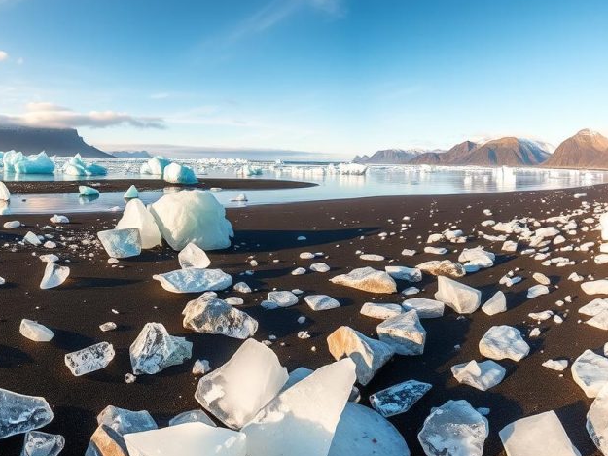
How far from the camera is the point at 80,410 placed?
6.41ft

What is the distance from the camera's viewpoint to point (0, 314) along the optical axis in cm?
289

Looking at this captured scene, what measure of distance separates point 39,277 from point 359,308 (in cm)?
276

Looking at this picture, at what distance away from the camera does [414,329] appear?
2.82 metres

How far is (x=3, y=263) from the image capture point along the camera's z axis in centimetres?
415

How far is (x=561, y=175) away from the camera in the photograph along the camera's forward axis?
4704 cm

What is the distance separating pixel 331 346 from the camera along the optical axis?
266cm

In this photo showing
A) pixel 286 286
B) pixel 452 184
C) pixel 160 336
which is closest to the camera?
pixel 160 336

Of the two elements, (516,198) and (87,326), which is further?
(516,198)

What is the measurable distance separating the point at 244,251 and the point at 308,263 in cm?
92

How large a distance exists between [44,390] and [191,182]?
19.8 metres

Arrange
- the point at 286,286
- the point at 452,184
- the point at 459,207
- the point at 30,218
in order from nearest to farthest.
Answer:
the point at 286,286, the point at 30,218, the point at 459,207, the point at 452,184

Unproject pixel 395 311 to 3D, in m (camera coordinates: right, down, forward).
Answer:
(0.60, 0.57, 3.28)

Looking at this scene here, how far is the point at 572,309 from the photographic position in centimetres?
366

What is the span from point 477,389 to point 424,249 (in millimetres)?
3456

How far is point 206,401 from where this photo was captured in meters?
2.02

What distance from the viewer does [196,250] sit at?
440 cm

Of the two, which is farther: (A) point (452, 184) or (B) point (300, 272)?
(A) point (452, 184)

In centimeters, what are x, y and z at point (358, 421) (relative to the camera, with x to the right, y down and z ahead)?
(21, 80, 198)

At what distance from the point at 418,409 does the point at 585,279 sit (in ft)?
9.81

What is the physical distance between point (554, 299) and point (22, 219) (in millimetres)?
7584

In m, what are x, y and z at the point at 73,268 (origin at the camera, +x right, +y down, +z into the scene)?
(-2.21, 0.40, 4.11)

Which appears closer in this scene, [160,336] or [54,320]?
[160,336]
